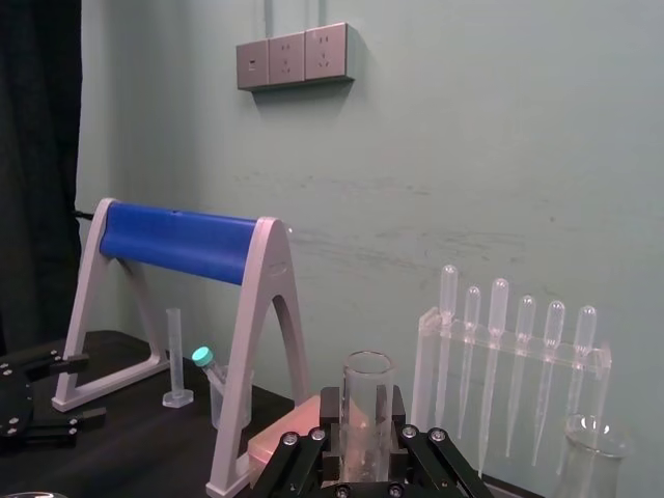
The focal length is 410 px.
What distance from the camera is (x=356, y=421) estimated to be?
0.142 metres

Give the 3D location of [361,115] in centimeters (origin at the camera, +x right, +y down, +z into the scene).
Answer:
(4.6, -25.5, 74.2)

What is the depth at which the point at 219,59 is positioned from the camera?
900 millimetres

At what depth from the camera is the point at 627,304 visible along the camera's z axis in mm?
571

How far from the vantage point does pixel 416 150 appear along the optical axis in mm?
699

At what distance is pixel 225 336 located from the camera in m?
1.045

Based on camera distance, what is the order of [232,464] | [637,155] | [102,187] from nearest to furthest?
[232,464]
[637,155]
[102,187]

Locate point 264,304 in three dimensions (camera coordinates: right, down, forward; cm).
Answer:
(-7.2, 4.9, 41.0)

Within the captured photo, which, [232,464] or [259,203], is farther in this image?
[259,203]

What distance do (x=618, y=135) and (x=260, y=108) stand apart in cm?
64.2

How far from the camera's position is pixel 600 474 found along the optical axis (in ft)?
0.900

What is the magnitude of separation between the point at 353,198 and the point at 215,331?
21.34 inches

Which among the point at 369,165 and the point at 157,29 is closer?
the point at 369,165

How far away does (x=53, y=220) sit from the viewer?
0.830 metres

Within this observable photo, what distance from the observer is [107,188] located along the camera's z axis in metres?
1.203

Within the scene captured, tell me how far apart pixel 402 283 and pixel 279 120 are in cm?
41.5

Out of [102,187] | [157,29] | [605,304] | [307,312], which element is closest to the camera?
[605,304]

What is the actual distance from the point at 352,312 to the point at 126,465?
471 mm

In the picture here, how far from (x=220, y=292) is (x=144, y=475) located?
2.043 ft

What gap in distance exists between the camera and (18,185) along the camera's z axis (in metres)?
0.762

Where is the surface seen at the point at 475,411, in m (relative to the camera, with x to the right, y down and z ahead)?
(0.231, 0.258, 0.672)

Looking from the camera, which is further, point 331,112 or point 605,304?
point 331,112

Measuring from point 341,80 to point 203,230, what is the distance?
0.442m
